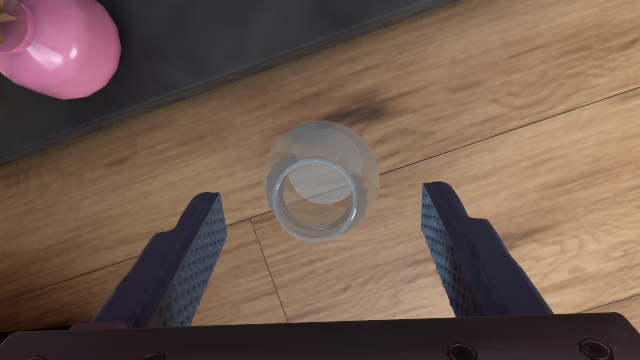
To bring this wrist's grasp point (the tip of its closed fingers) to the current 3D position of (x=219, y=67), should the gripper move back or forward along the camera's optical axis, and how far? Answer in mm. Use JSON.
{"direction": "forward", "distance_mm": 190}

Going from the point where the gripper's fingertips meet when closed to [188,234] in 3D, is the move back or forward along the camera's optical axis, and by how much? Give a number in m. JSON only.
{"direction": "back", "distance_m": 0.031}

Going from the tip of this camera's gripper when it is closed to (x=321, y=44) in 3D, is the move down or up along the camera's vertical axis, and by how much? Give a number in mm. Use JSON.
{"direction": "up", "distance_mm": 128}

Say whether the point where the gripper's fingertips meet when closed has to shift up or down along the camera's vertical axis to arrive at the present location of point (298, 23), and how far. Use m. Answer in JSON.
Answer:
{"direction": "up", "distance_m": 0.141}

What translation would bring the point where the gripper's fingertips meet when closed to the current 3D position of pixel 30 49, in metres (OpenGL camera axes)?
(-0.186, 0.095, -0.105)

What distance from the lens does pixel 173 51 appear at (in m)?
0.35

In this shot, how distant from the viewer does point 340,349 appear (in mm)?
69

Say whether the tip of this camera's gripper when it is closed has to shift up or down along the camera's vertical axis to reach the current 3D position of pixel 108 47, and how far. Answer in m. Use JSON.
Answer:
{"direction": "up", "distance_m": 0.108}

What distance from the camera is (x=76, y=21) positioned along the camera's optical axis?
0.916 feet

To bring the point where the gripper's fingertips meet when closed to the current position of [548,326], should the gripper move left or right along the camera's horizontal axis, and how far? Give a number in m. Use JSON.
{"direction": "right", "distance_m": 0.038}

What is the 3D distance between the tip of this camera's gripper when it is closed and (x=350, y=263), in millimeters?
257

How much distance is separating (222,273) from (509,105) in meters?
0.32

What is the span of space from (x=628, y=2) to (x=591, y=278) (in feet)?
0.84

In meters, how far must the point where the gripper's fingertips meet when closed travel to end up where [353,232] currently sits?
0.25

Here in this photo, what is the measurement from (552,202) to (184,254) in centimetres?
37.7

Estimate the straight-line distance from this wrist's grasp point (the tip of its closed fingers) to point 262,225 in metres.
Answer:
0.25

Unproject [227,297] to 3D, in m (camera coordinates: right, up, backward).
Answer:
(-0.092, -0.117, -0.417)

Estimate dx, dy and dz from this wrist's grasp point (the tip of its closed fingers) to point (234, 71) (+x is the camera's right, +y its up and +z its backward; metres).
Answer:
(-0.073, 0.103, -0.191)

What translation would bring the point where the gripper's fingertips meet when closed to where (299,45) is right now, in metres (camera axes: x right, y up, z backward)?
(-0.018, 0.124, -0.186)

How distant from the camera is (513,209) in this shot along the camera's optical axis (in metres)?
0.40
